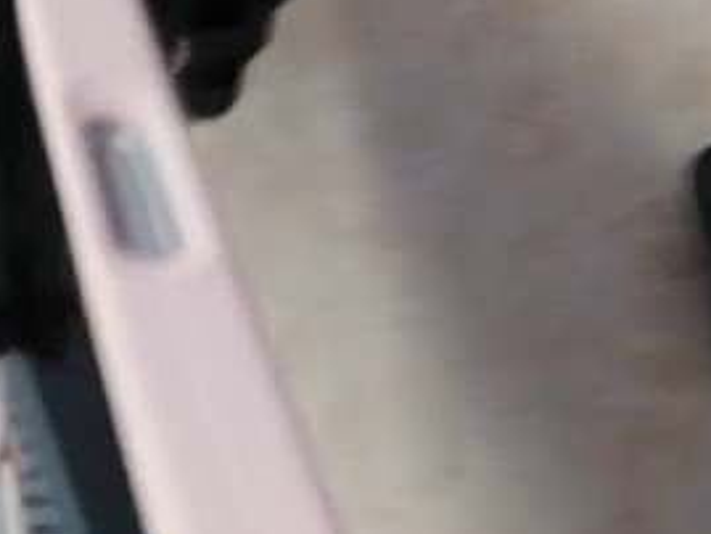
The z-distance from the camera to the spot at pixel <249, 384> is 3.5 inches.
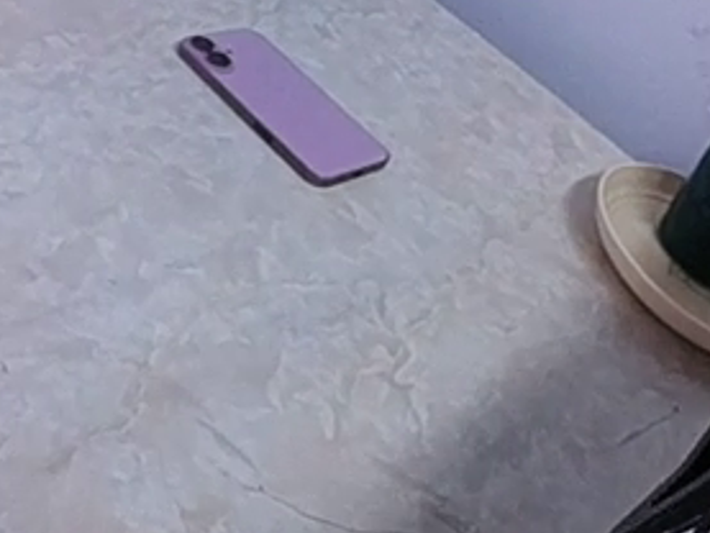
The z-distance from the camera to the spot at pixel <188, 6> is 24.4 inches.
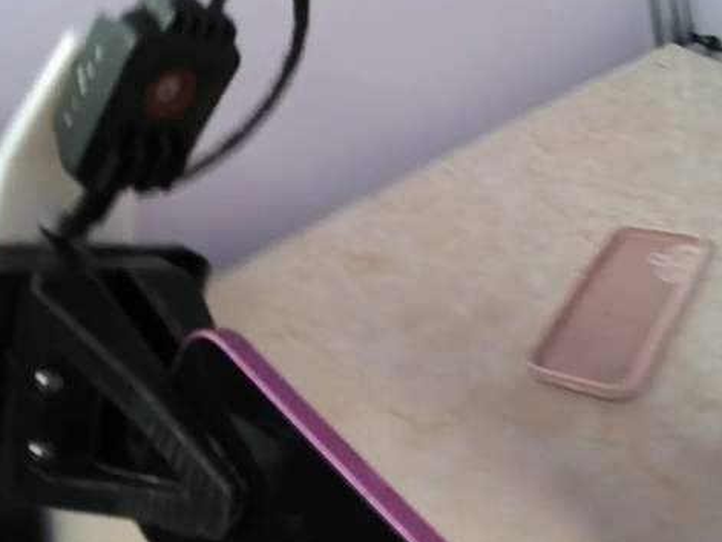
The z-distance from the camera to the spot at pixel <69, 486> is 7.6 inches.
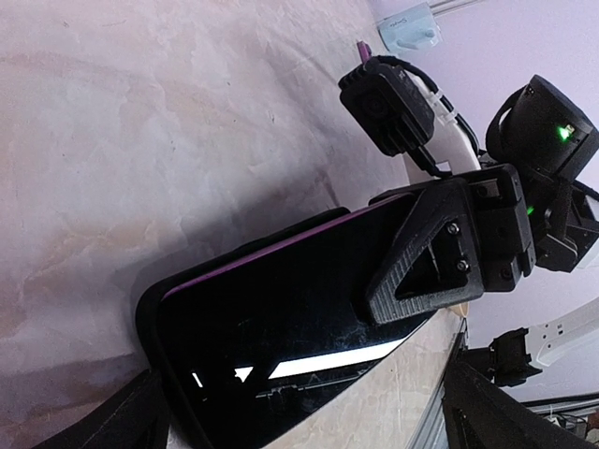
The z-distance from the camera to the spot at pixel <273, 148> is 7.2 inches.
